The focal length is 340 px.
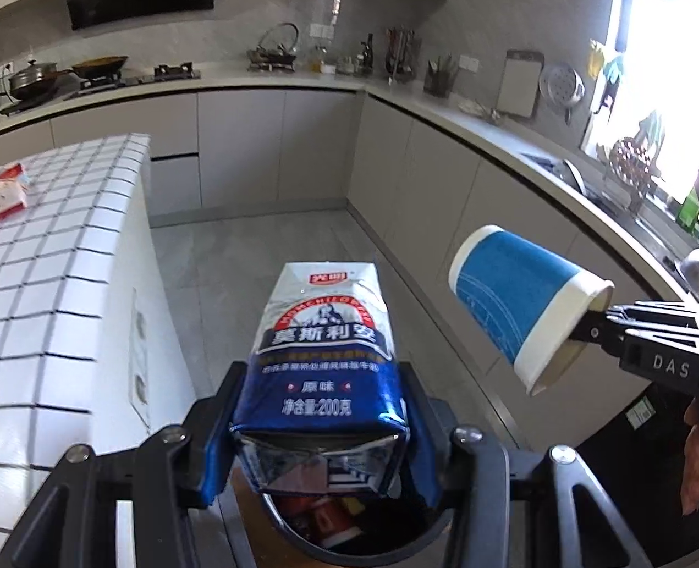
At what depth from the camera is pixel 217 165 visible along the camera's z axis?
1.543m

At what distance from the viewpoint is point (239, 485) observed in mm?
471

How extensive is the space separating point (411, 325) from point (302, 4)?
1.952 meters

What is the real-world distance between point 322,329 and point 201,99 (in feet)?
5.228

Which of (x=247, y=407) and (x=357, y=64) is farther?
(x=357, y=64)

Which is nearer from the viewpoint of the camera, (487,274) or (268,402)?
(268,402)

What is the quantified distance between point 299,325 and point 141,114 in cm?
162.2

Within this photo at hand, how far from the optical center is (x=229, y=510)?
0.753 metres

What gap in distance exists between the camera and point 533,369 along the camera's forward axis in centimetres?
13.5

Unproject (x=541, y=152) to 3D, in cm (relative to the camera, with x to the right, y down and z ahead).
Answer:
(80.0, -53.0, 114.2)

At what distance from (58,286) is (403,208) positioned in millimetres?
1439

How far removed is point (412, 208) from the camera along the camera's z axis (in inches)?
56.90

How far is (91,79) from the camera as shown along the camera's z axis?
3.625 ft

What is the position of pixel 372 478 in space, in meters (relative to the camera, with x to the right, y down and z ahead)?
(0.008, 0.058, 0.089)

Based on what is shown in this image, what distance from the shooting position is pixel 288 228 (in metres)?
1.815

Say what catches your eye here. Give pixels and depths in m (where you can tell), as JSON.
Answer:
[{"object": "cup", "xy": [522, 305], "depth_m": 0.147}, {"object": "round black trash bin", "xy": [357, 547]}, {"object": "cluttered counter", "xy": [440, 112], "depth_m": 1.194}, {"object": "white tiled island", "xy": [0, 321]}]

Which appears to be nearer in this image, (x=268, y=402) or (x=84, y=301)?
(x=268, y=402)

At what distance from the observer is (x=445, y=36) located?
159.7 cm
